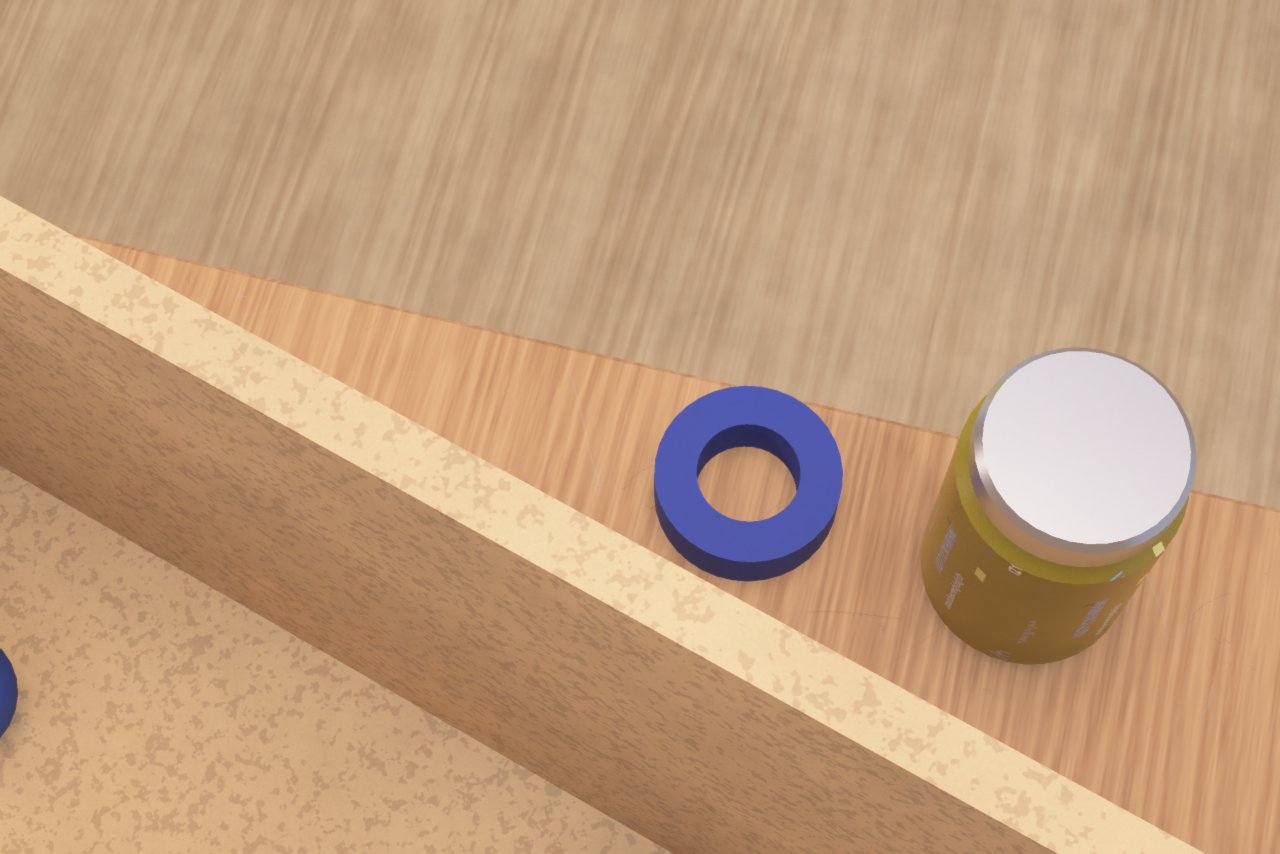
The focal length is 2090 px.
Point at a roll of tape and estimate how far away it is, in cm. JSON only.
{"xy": [767, 432], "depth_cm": 65.1}
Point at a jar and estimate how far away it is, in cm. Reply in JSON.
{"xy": [1056, 504], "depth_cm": 54.7}
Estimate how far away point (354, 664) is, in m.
0.628
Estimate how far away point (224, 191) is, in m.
1.508
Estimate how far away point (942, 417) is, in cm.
143.9
